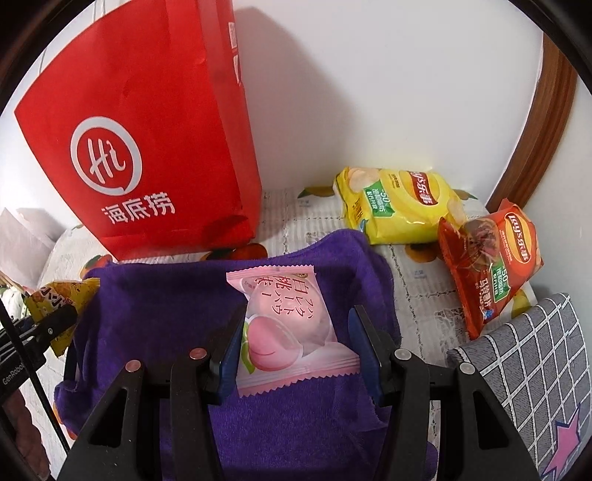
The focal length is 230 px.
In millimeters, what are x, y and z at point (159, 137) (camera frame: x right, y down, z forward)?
(-103, -82, 127)

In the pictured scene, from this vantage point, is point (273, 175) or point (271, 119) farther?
point (273, 175)

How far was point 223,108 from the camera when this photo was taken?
0.436ft

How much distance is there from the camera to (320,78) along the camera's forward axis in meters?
0.198

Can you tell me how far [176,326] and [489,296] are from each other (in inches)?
12.32

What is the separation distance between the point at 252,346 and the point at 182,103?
0.496 feet

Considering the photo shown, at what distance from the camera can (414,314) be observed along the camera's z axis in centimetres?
19.8

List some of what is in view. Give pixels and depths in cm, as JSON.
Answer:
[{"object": "purple terry towel", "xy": [167, 303], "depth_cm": 20.3}, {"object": "white logo", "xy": [137, 153], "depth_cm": 13.1}, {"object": "pink peach-printed pillow packet", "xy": [289, 329], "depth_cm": 10.3}, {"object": "yellow crisp bag", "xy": [400, 207], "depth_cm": 22.4}, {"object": "orange-red crisp bag", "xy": [492, 266], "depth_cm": 16.9}]

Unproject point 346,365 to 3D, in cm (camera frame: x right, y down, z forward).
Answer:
(2.1, 5.3, 9.5)

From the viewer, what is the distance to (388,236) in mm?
226

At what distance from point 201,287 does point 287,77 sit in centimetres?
24.0

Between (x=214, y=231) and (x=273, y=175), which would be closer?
(x=214, y=231)

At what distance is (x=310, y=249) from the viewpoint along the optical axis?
0.218m

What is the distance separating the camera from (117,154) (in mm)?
126

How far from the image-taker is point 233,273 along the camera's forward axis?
0.389 feet

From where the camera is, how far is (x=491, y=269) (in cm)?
16.8

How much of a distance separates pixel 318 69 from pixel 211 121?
0.149 metres
